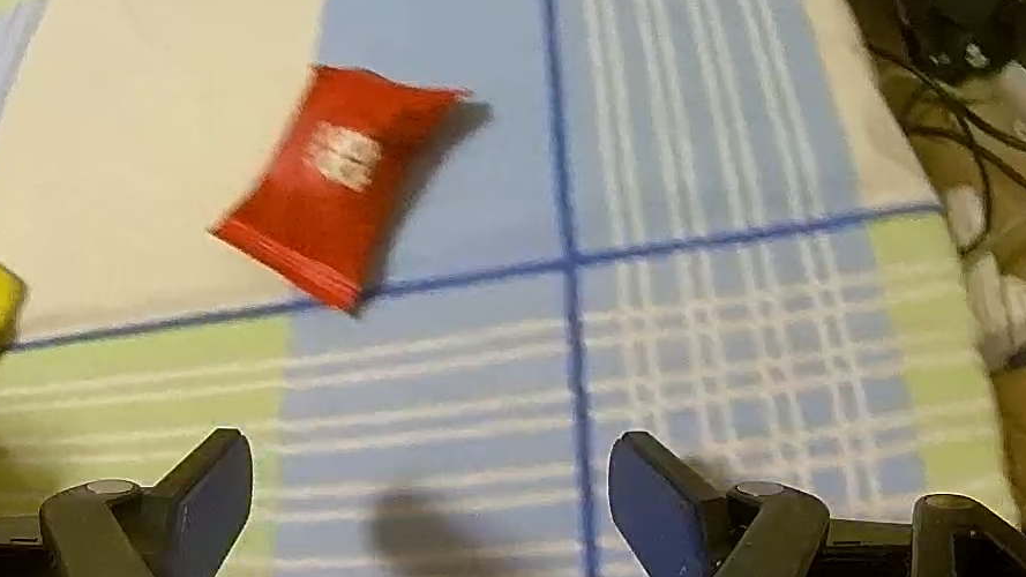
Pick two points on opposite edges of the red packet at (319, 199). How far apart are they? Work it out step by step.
Actual size ≈ 5.9 cm
Edge pixels: (280, 274), (384, 78)
Apparent size = sqrt((384 - 280)^2 + (274 - 78)^2) = 222 px
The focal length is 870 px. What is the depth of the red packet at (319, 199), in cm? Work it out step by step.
Distance from the camera = focal length * actual size / apparent size = 870 * 5.9 / 222 = 23.1 cm
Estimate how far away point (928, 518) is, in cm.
7.9
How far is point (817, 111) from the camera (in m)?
0.203
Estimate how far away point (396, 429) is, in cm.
20.2
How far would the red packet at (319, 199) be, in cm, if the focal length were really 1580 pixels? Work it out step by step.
Distance from the camera = focal length * actual size / apparent size = 1580 * 5.9 / 222 = 42.0 cm
